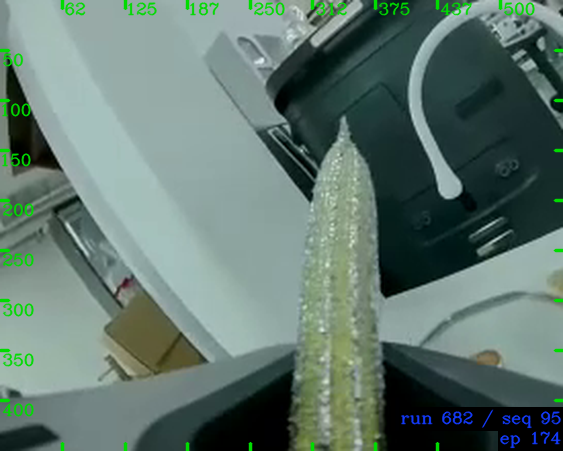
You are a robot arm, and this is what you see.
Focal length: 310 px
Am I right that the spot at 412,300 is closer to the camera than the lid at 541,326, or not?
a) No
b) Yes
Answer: a
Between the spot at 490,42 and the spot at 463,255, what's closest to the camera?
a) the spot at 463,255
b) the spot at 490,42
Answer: b
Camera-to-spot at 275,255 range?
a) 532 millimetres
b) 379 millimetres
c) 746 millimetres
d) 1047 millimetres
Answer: a
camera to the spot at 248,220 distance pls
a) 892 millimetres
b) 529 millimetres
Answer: b
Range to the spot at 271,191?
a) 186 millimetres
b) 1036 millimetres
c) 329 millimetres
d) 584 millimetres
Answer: d
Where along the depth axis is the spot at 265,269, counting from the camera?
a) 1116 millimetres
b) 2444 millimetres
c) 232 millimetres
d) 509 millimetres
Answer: d
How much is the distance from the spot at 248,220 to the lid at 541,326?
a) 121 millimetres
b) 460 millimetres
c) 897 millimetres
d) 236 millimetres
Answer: b
